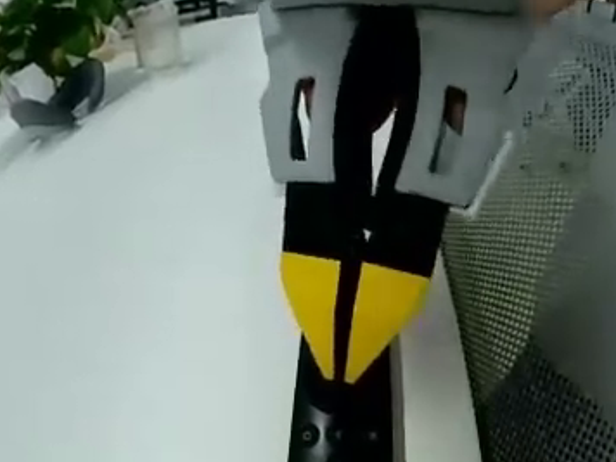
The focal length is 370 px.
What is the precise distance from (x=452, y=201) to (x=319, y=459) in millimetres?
107

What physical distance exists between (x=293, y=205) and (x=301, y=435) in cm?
9.0

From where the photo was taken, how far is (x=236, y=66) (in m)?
0.56

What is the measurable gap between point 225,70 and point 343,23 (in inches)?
20.00

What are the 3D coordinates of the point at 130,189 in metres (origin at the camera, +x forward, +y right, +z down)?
(0.296, -0.156, -0.043)

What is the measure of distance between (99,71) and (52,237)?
1.185 feet

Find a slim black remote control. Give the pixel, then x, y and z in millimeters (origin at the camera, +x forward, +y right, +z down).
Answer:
(334, 452), at (123, 9, 85)

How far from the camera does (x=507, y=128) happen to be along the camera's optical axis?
94mm

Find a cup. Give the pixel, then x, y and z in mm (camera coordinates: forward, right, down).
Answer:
[156, 37], at (553, -272, -359)

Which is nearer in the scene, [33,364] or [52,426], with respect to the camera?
[52,426]

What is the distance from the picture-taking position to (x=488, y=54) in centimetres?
8.9

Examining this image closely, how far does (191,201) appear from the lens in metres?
0.27

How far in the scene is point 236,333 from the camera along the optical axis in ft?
0.59

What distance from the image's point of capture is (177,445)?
0.443ft

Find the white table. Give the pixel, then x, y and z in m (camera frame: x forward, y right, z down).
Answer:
(66, 381), at (0.161, -0.139, 0.075)

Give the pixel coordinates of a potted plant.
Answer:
[49, 26]

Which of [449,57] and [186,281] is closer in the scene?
[449,57]

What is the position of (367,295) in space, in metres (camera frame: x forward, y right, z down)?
(0.119, 0.020, 0.021)

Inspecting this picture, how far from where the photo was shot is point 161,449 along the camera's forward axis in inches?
5.27

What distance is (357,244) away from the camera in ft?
0.41

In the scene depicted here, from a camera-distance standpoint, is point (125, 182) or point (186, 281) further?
point (125, 182)
